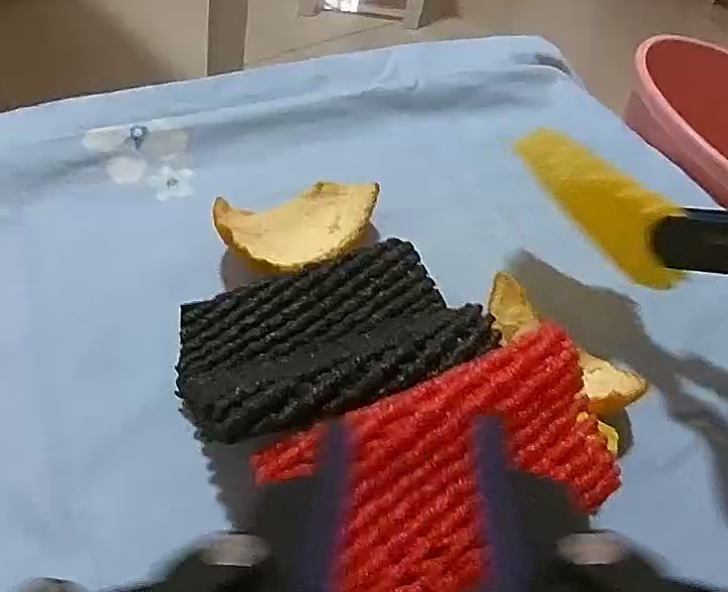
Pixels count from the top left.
Query: What's the distance to pixel [116, 68] from the camera position in inches? Format: JSON
Result: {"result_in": 44.9}
Query: Of pixel [5, 435] and pixel [613, 174], which lies nearer to the camera? Format: JSON
Result: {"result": "pixel [5, 435]"}
Query: Give me the depth of pixel [380, 90]. Measure in inches. Format: JSON
Result: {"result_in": 12.5}
Query: Along the viewing direction, how far away is pixel [639, 471] in inches? Format: JSON
Result: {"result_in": 8.0}
Query: So how far away from us is pixel [169, 88] in this picture in inches? Format: JSON
Result: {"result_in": 11.3}
